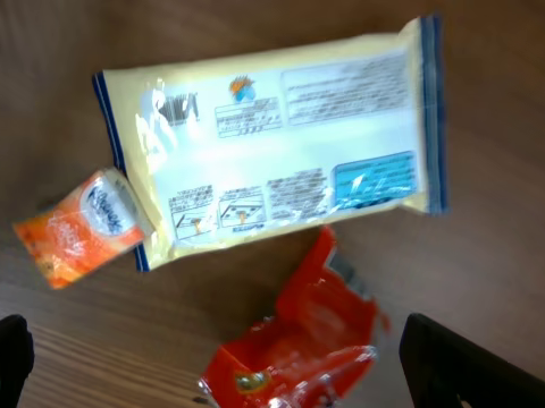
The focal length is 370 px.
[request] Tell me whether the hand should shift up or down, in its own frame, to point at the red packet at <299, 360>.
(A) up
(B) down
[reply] (B)
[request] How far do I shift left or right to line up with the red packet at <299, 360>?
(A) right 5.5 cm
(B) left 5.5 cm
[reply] (A)
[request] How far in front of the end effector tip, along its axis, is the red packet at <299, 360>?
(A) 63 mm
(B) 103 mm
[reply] (B)
